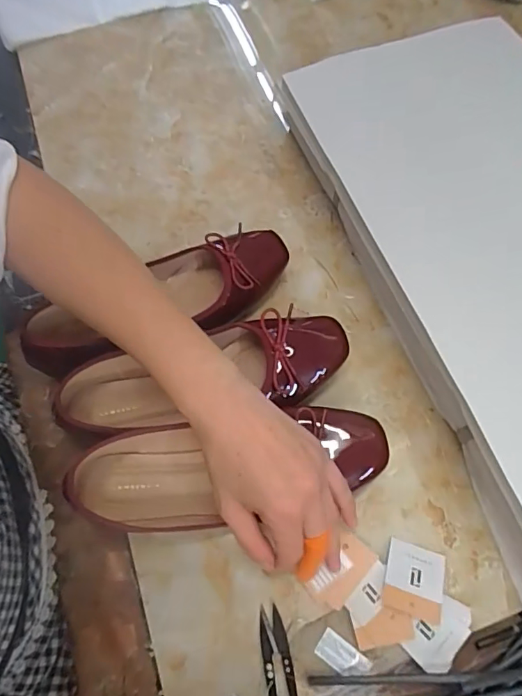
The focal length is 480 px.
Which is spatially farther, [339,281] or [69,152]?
[69,152]

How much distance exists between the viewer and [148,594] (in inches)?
14.89

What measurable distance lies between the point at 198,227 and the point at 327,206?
5.56 inches

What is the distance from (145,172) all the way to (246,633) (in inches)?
18.60

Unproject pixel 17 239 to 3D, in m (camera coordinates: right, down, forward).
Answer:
(-0.169, -0.075, 0.334)

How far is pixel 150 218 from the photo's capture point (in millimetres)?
521

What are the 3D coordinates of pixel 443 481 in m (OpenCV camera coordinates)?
(0.153, 0.112, 0.407)

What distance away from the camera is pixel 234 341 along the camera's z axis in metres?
0.441

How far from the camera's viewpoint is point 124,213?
1.723 feet

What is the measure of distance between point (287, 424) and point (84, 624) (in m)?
0.226

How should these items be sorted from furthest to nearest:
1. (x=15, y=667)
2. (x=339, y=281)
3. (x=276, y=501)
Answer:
(x=339, y=281), (x=15, y=667), (x=276, y=501)

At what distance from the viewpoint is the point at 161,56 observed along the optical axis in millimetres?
633

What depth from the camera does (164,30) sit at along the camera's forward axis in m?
0.647

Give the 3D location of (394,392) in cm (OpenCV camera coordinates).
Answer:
(12.1, 4.0, 43.8)

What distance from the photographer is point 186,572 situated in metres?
0.384

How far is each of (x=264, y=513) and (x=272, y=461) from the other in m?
0.034

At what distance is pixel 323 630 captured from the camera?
0.364 m

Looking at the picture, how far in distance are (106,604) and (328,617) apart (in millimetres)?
170

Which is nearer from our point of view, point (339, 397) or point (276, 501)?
point (276, 501)

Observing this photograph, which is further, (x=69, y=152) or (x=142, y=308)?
(x=69, y=152)

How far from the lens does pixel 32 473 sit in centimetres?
42.0

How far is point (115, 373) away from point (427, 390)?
0.276 meters

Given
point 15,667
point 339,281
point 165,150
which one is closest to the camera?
point 15,667
